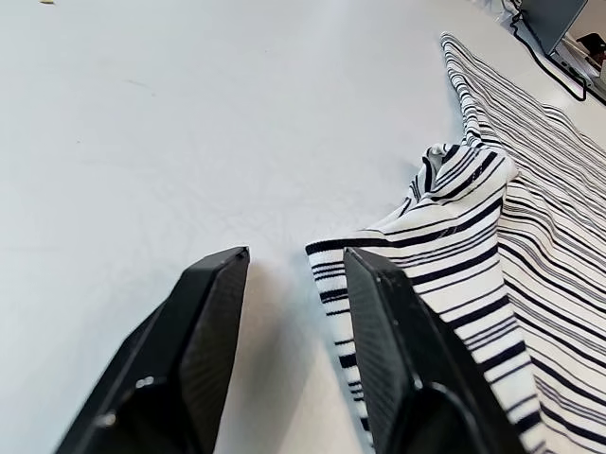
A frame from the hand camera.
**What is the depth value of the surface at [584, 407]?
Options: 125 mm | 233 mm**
125 mm

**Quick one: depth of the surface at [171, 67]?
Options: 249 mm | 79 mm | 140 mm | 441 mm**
140 mm

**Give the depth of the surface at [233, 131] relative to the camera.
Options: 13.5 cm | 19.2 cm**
13.5 cm

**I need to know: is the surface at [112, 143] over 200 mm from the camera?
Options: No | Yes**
No

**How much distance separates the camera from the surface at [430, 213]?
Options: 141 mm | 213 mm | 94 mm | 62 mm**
141 mm

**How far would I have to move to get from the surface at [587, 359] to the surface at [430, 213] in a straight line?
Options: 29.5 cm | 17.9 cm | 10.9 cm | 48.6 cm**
10.9 cm

